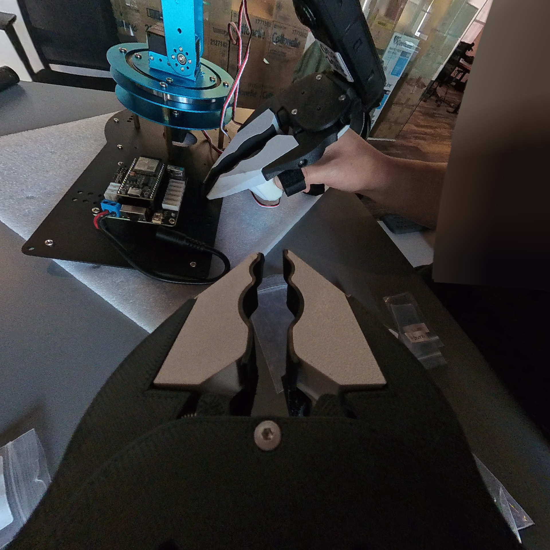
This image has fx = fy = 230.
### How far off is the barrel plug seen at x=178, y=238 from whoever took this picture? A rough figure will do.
8 inches.

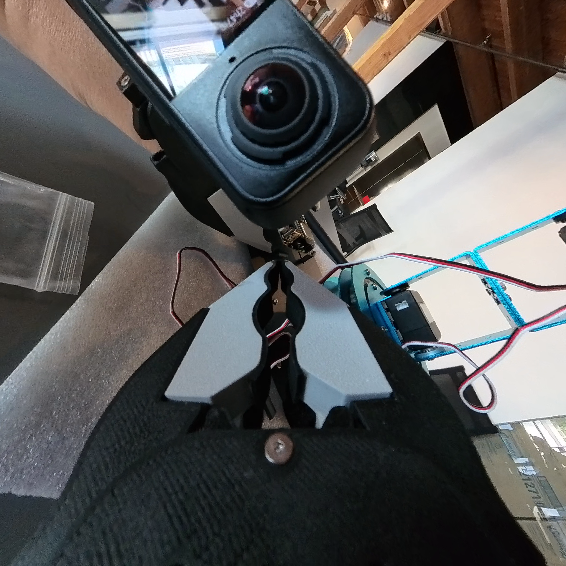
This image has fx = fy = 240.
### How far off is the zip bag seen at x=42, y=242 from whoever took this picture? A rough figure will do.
4 inches.

